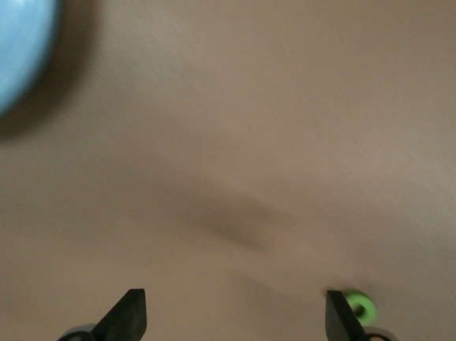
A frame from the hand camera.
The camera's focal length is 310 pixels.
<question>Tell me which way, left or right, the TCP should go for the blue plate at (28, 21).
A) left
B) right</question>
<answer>A</answer>
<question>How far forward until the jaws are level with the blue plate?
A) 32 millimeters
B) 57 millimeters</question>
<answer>A</answer>
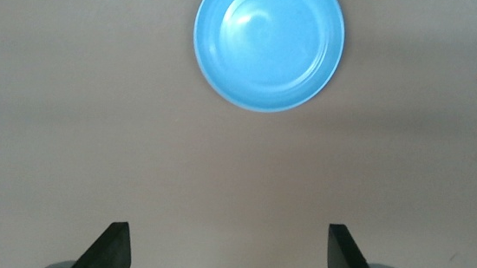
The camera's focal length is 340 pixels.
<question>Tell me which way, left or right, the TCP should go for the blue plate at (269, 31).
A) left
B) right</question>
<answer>B</answer>
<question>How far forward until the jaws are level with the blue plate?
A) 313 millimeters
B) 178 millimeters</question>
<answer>A</answer>
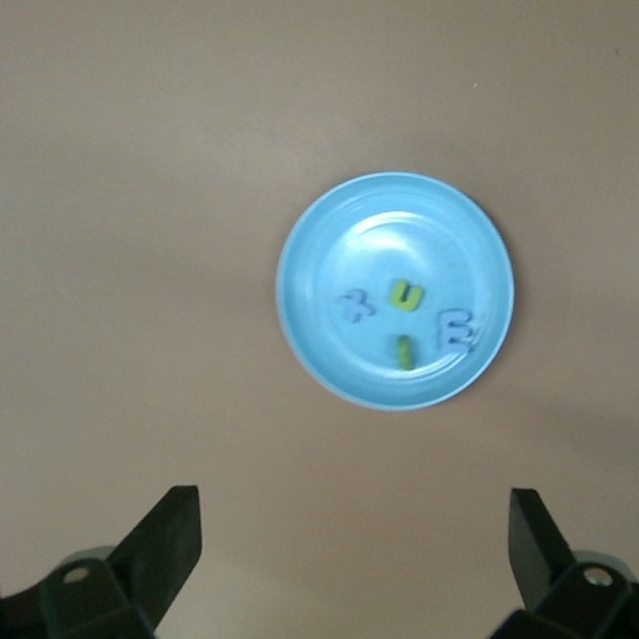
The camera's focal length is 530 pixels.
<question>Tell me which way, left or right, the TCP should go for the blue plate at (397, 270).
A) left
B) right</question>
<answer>B</answer>
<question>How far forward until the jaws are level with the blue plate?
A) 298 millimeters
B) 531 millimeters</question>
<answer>A</answer>
